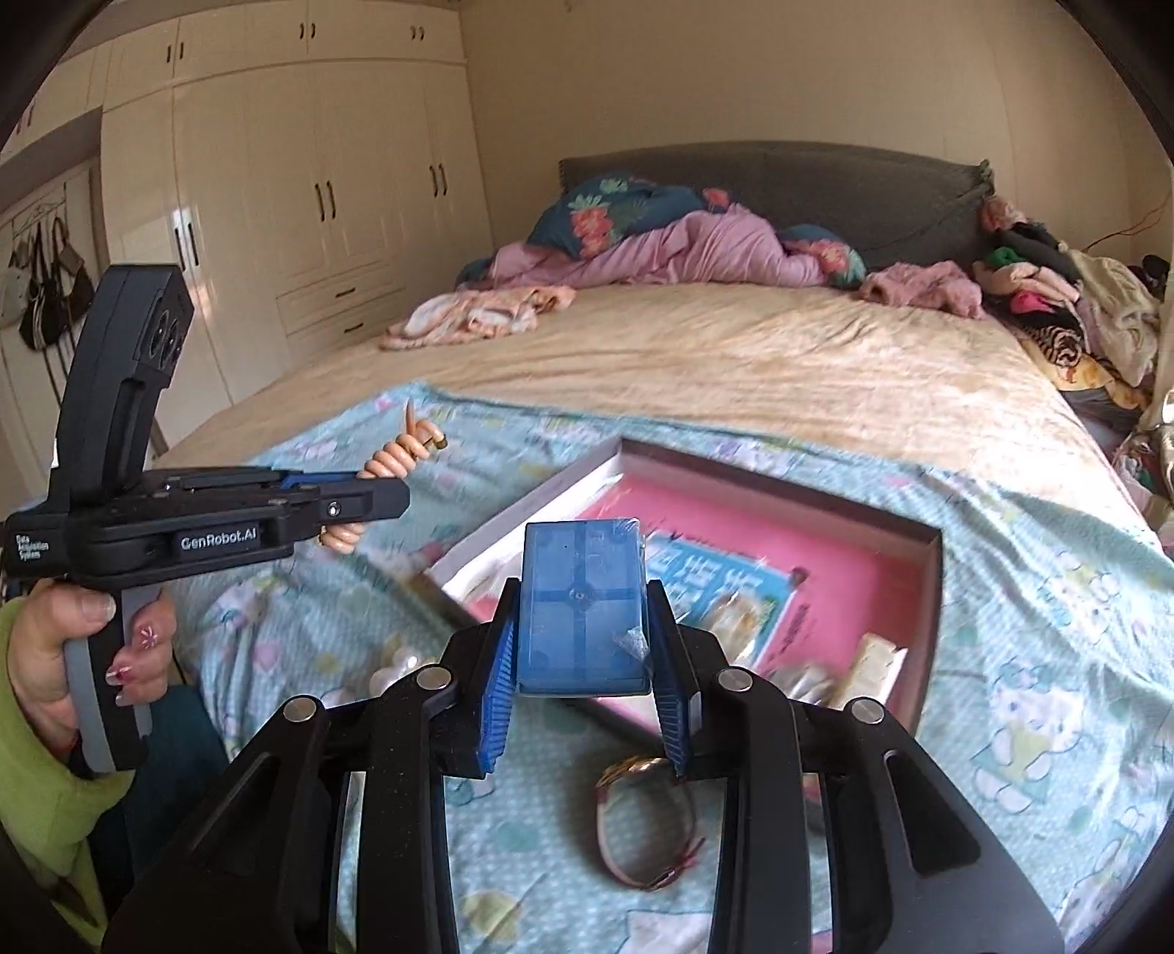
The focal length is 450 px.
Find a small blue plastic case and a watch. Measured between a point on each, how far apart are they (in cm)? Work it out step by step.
Small blue plastic case: pixel (580, 606), depth ≈ 10.1 cm
Watch: pixel (646, 823), depth ≈ 17.6 cm
Gap in the image plane ≈ 14.4 cm
Depth gap = 17.6 − 10.1 = 7.5 cm
Distance = √(gap in the image plane² + depth gap²) = √(14.4² + 7.5²) = 16.2 cm
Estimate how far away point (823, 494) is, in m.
0.313
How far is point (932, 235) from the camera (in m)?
1.191
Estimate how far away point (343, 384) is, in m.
0.885
